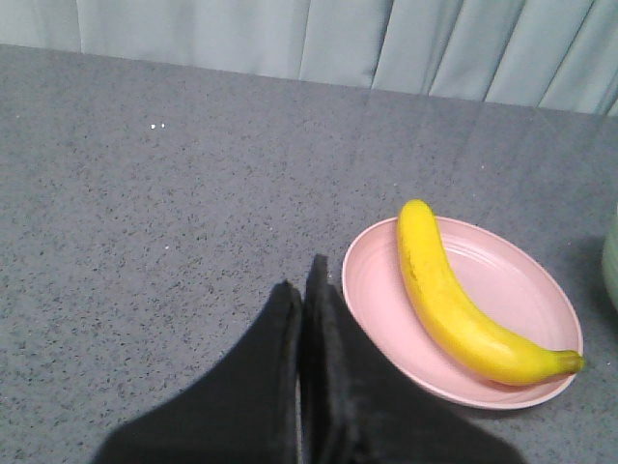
> Which is farther from the spot the photo was taken from, the surface at (164, 287) or the surface at (537, 117)? Reply in plain English.
Of the surface at (164, 287) and the surface at (537, 117), the one with the larger depth is the surface at (537, 117).
> Let me know the depth of the surface at (490, 302). Reply in plain English.
The camera is separated from the surface at (490, 302) by 16.7 inches.
> what's the real distance the surface at (537, 117) to the surface at (164, 287)
Reply in plain English.
The estimated distance from the surface at (164, 287) to the surface at (537, 117) is 25.1 inches.
> What is the depth value of the surface at (252, 255)? Reply in plain English.
The camera is separated from the surface at (252, 255) by 16.9 inches.
> Q: distance between the surface at (157, 390) and the surface at (490, 302)? Reply in plain English.
The actual distance between the surface at (157, 390) and the surface at (490, 302) is close to 11.2 inches.
> Which is closer to the camera if you compare the surface at (157, 390) and the surface at (156, 290)? Reply in plain English.
The surface at (157, 390) and the surface at (156, 290) differ in depth, and the closer of them is the surface at (157, 390).
> Kindly provide the distance between the surface at (156, 290) and the surface at (252, 255). Reply in plain English.
distance from the surface at (156, 290) to the surface at (252, 255) is roughly 3.5 inches
> How far from the camera would you say the surface at (242, 133) is? Reply in plain English.
The scene depth at the surface at (242, 133) is 23.2 inches.
